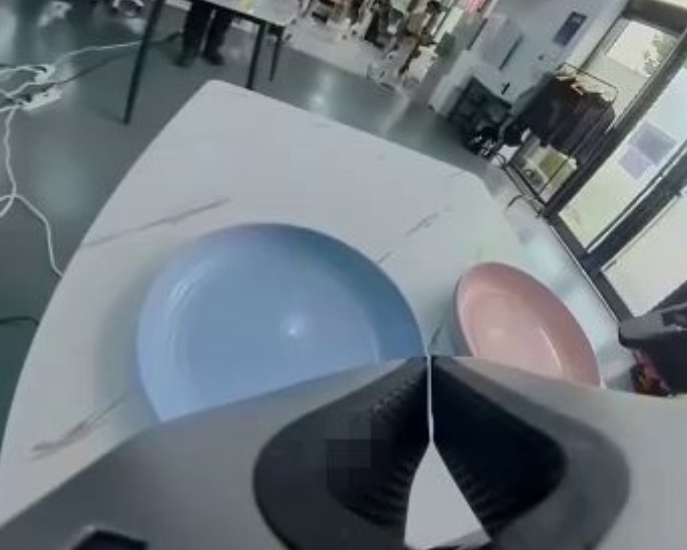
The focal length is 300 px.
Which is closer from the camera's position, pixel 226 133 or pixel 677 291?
pixel 226 133

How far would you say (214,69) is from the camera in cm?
209.9

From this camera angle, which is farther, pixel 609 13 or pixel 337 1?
pixel 337 1

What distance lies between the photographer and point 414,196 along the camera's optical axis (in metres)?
0.553

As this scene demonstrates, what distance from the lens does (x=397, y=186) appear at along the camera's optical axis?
0.555 meters

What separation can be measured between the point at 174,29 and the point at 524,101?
3.682 m

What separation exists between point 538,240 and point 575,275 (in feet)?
1.559

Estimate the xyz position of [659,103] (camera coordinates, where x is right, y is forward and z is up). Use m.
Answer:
(2.826, 1.530, 1.462)

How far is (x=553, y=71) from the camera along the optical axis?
226.5 centimetres

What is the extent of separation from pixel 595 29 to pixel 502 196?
225.9 cm

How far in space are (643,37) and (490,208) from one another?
357.2cm

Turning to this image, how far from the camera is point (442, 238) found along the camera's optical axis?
500 millimetres

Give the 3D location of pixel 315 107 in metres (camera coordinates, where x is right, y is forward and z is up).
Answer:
(-0.290, 2.361, 1.381)

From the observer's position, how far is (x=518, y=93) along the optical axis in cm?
288.5

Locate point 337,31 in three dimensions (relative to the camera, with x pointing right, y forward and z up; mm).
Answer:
(-313, 4220, 4051)

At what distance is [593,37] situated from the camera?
1933 mm

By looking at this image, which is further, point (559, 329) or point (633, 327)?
point (559, 329)

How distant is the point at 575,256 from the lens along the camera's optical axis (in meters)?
2.466

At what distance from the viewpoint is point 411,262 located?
17.08 inches

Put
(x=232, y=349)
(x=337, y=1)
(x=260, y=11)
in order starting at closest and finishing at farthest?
(x=232, y=349), (x=260, y=11), (x=337, y=1)

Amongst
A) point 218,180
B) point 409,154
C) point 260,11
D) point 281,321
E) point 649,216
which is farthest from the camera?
point 649,216

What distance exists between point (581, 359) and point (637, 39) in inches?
151.74

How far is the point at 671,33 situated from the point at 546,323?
3.652 m
